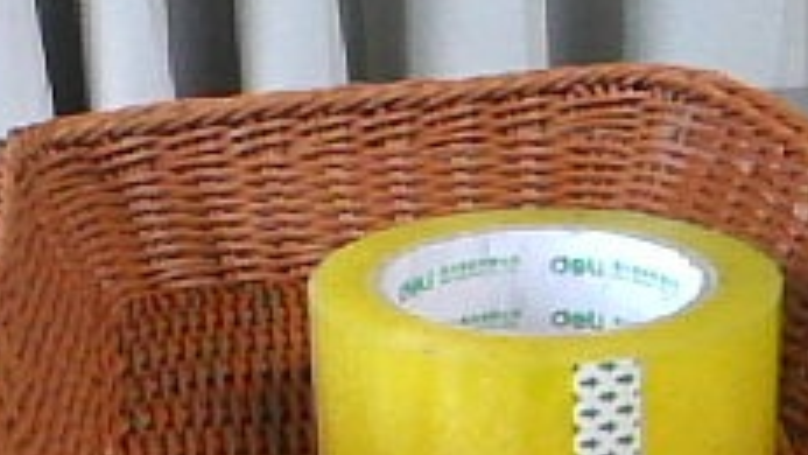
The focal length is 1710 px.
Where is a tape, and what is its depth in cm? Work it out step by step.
Position in the image: (543, 383)
Edges: (316, 388), (774, 388)
Span in pixels = 774 − 316 = 458 px
Physical span ≈ 10.2 cm
Distance = focal length × physical span ÷ span in pixels = 1710 × 10.2 ÷ 458 = 38.1 cm
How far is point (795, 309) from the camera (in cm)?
44.7
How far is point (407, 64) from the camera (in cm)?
78.2
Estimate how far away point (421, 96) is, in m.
0.554
